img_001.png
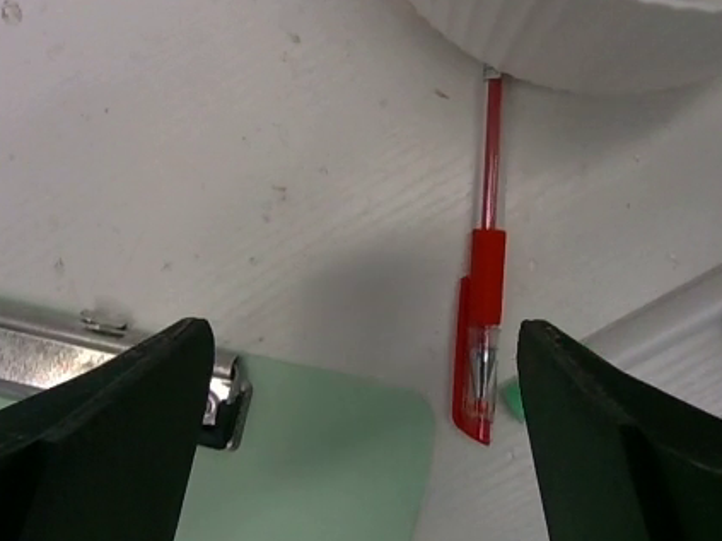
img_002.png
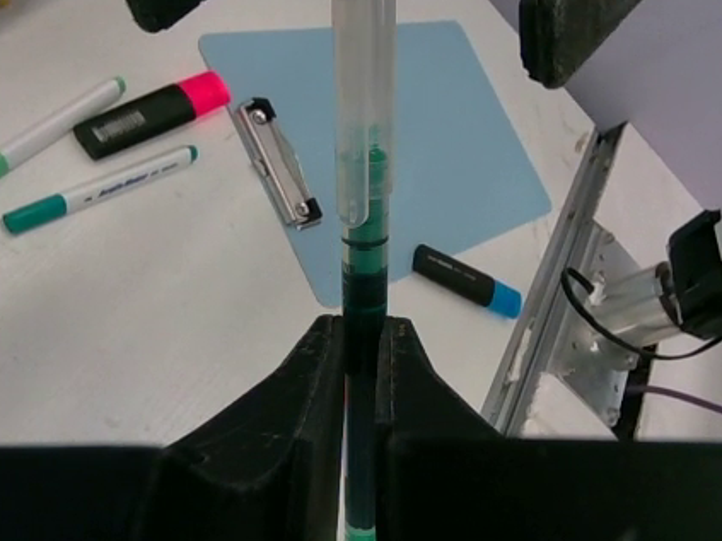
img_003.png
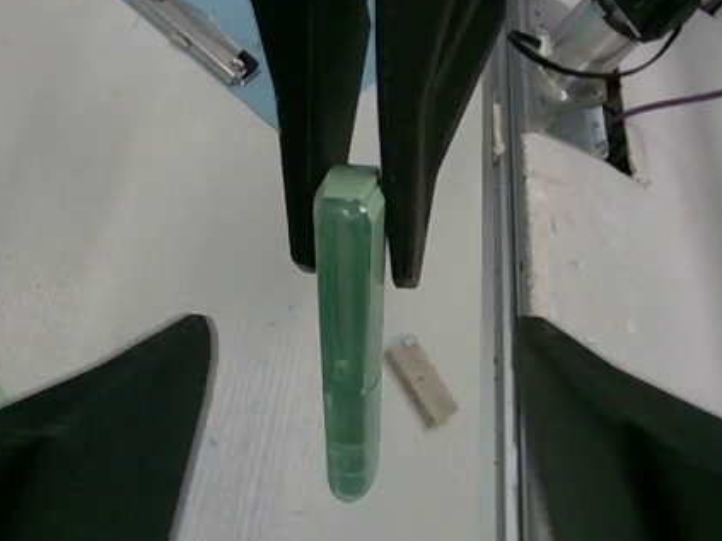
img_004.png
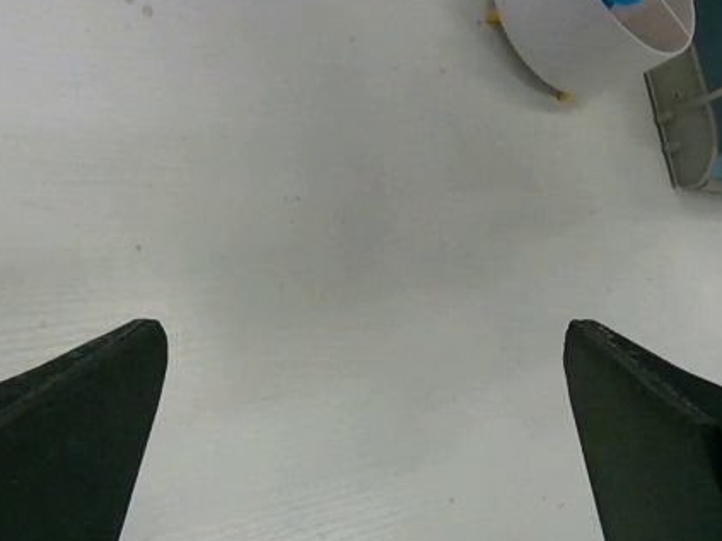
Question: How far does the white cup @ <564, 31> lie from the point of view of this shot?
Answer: Around 46.1 cm.

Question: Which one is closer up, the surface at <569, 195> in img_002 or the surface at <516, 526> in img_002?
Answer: The surface at <516, 526> in img_002.

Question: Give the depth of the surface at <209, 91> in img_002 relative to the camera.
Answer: Around 44.2 cm.

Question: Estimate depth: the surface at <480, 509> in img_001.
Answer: Around 20.9 cm.

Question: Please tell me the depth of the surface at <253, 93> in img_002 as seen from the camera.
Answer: Around 48.5 cm.

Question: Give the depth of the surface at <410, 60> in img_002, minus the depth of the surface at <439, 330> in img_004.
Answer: 19.7 cm.

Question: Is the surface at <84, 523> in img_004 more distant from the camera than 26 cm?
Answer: No.

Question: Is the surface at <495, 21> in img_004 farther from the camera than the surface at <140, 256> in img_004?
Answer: Yes.

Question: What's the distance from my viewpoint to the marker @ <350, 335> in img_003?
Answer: Around 14.1 cm.

